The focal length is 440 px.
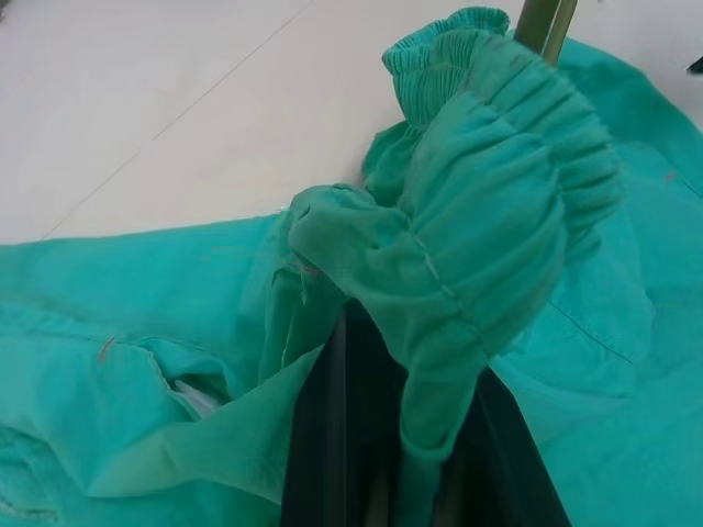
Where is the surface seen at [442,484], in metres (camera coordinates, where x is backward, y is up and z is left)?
(-0.060, -0.031, -0.013)

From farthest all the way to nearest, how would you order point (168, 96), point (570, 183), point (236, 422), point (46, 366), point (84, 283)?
point (168, 96)
point (84, 283)
point (46, 366)
point (236, 422)
point (570, 183)

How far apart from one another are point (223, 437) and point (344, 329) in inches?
1.56

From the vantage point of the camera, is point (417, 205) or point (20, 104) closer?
point (417, 205)

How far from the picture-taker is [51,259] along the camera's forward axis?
0.196 metres

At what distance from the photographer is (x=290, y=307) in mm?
109

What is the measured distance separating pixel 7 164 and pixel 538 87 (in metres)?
0.294

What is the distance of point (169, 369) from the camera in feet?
0.472

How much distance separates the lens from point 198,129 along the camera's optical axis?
27.5 cm

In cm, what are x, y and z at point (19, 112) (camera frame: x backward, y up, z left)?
(-27.6, 9.9, 21.5)

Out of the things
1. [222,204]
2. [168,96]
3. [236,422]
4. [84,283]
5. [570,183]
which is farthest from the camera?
[168,96]

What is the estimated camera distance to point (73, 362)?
0.481 ft

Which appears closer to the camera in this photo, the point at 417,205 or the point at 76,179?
the point at 417,205

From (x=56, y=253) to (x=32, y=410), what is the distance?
9.1cm

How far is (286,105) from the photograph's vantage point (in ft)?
0.967

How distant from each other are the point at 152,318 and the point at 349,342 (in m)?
0.132

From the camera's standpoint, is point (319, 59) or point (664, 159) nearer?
point (664, 159)

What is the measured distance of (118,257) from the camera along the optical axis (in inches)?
7.82

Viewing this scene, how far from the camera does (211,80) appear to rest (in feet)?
1.015

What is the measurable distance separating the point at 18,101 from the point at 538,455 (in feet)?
1.180

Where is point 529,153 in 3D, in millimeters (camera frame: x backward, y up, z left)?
(-62, 16, -26)

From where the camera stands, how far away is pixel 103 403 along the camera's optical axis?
137mm

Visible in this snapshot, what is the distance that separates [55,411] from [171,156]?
16.7cm
